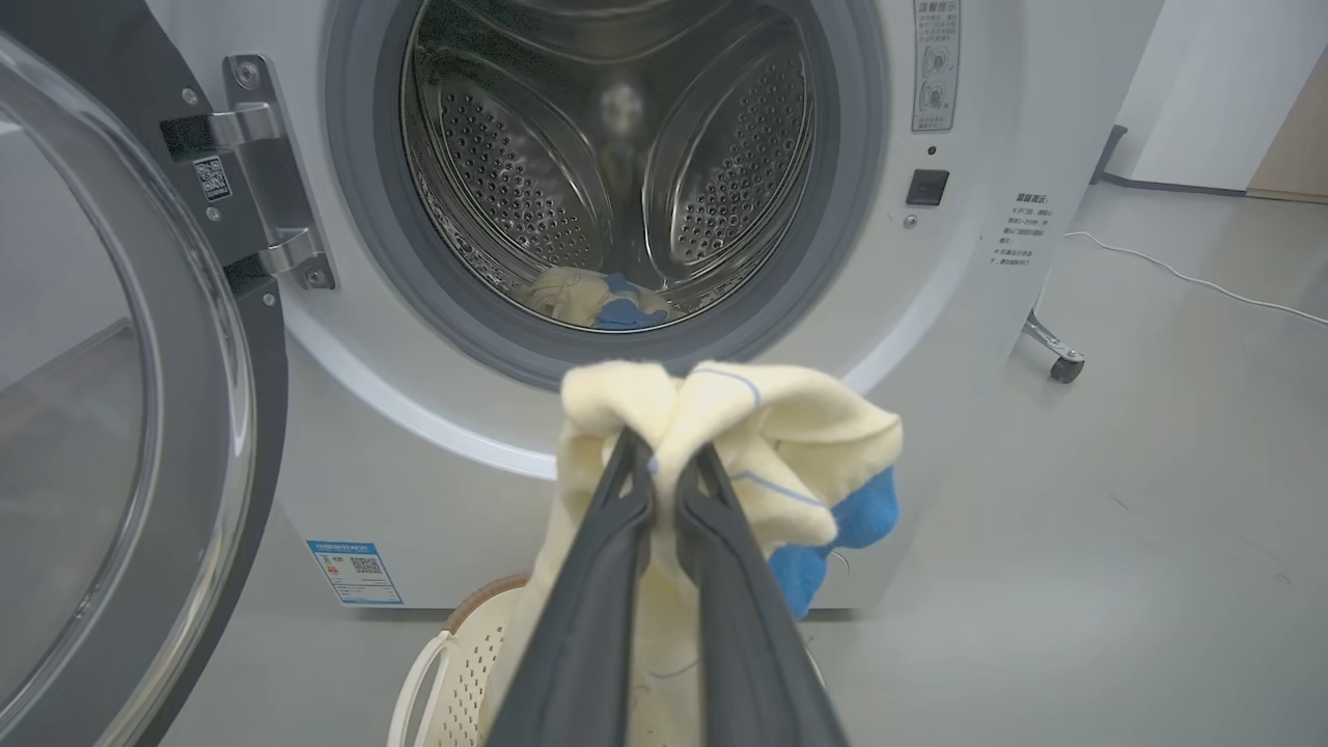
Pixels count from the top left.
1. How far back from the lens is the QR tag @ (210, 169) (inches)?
9.9
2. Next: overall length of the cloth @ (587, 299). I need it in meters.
0.119
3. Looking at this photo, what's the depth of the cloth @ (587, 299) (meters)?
0.420
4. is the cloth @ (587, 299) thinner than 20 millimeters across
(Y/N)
N
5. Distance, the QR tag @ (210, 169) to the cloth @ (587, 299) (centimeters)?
24.4
